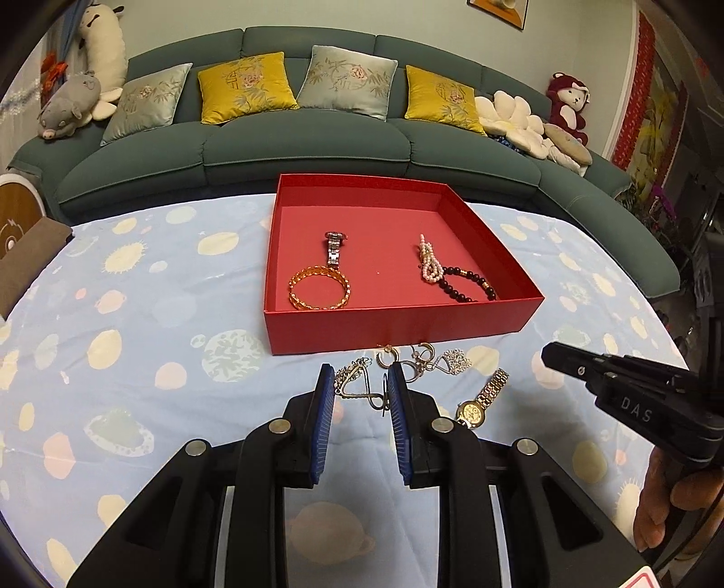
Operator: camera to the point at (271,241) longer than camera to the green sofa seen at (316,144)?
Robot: no
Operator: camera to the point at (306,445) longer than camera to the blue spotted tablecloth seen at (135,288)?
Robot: no
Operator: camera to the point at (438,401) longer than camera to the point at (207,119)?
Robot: no
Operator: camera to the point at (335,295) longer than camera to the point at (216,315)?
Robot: yes
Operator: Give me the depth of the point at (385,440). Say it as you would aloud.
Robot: seventeen centimetres
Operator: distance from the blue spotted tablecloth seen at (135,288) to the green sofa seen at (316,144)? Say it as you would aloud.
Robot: seventy-four centimetres
